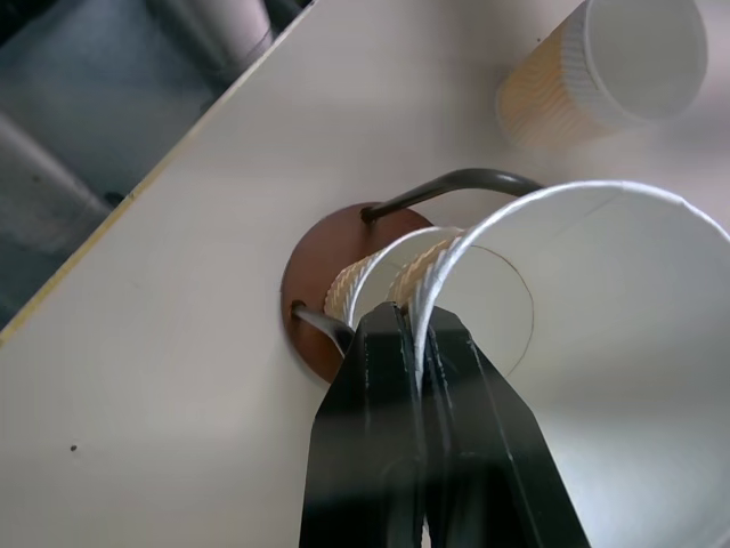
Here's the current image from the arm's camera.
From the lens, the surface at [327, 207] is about 252 millimeters away.
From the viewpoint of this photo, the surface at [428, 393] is 67 millimeters away.
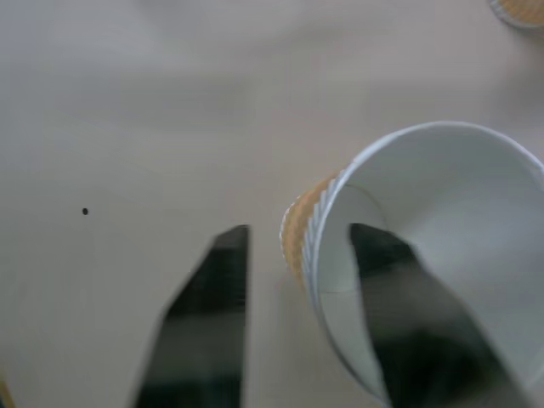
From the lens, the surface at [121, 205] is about 153 millimeters away.
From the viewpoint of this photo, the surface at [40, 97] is 147 millimeters away.
